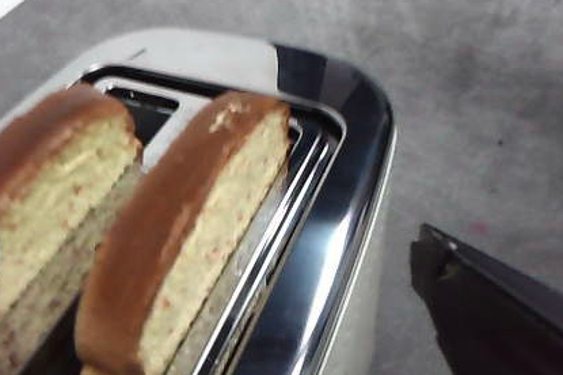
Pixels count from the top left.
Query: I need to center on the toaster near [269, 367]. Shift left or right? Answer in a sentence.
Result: To grasp the toaster near [269, 367], the jaws have to slide right.
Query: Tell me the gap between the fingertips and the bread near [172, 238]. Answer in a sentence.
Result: The separation between the fingertips and the bread near [172, 238] measures 2.1 centimetres.
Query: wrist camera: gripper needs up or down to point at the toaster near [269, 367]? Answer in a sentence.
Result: In the camera picture, the jaws need to travel toward the toaster near [269, 367] by going down.
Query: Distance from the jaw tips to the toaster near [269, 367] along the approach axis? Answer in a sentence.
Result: Moving straight along its axis, the tool tip reaches the level of the toaster near [269, 367] after 1.7 centimetres.
